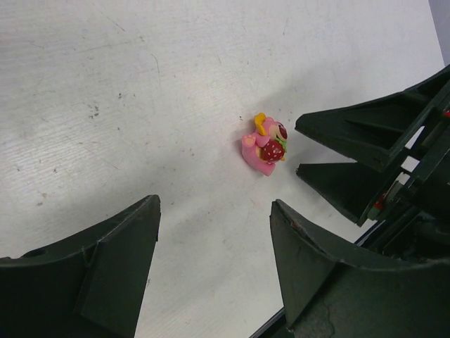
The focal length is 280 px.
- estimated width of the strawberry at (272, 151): 23 mm.
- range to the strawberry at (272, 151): 265 mm.
